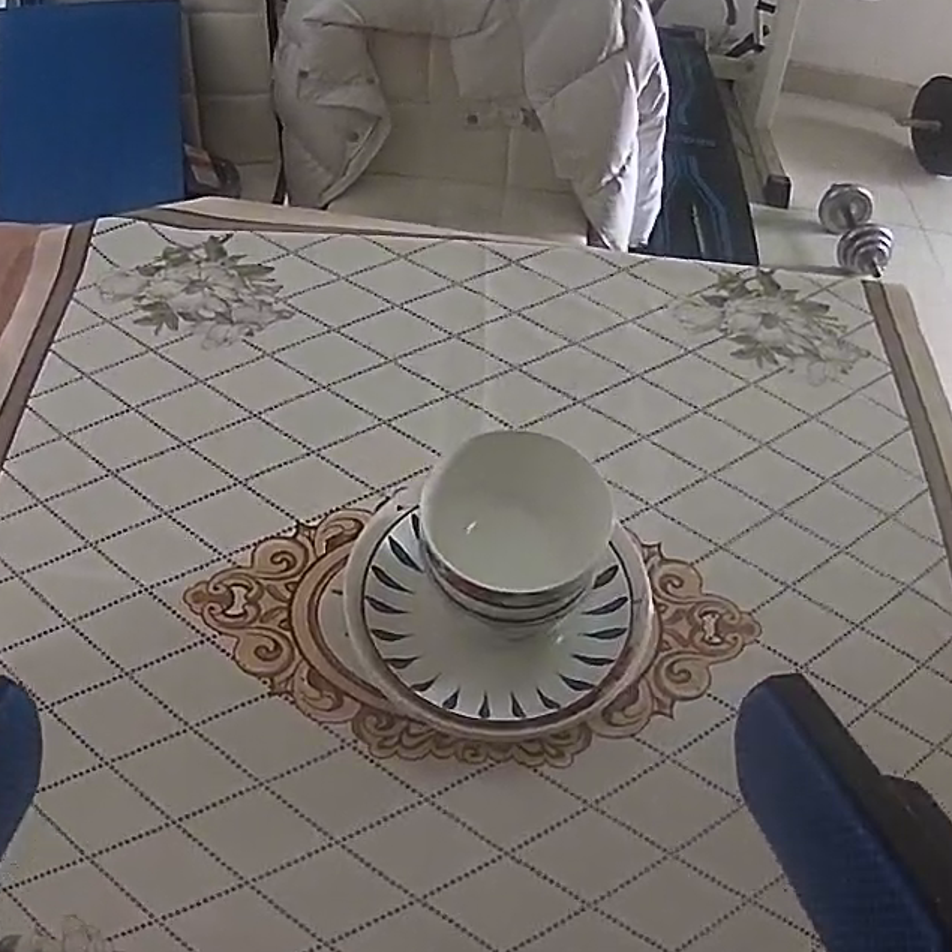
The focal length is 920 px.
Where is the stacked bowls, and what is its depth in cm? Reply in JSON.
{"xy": [516, 520], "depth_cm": 51.8}
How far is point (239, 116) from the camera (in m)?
1.348
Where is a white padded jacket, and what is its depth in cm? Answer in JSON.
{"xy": [528, 3], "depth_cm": 113.4}
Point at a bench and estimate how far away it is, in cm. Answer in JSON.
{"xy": [228, 483], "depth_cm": 67.5}
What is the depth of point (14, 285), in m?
0.816
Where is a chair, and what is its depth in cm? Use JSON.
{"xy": [468, 78], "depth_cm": 122.3}
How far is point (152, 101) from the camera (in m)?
1.213
